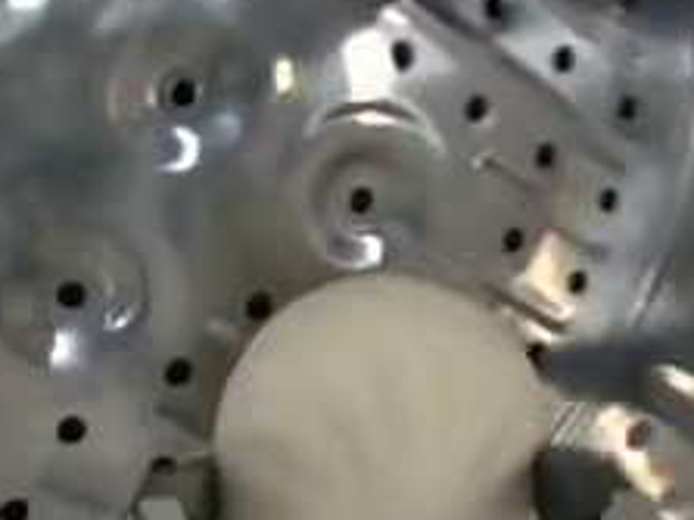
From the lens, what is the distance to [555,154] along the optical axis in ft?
0.865

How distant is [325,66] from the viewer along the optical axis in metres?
0.238

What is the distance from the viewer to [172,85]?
0.747ft

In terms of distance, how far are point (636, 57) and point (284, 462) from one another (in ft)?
0.438

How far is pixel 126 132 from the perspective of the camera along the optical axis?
22.7cm

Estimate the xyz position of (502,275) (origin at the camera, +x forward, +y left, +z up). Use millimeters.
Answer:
(264, -40, -4)

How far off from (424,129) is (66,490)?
0.121 metres

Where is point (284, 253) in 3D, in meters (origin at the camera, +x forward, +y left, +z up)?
(0.246, 0.015, 0.002)

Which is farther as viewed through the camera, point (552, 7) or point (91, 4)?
point (552, 7)

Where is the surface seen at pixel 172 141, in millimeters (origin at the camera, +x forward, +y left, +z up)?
(231, 39, 27)

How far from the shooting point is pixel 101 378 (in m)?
0.237

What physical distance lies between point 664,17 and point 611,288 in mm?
70

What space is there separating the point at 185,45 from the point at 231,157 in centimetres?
2.7

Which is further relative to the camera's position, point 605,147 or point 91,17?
point 605,147

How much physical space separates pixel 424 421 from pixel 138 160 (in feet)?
0.280

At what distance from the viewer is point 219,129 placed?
234 millimetres

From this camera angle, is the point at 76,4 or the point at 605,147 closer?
the point at 76,4

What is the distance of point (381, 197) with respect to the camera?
0.249 metres

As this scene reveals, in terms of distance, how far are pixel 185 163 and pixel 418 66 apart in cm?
6.0

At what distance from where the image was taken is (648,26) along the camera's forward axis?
258 mm

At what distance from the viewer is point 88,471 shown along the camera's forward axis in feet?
0.813
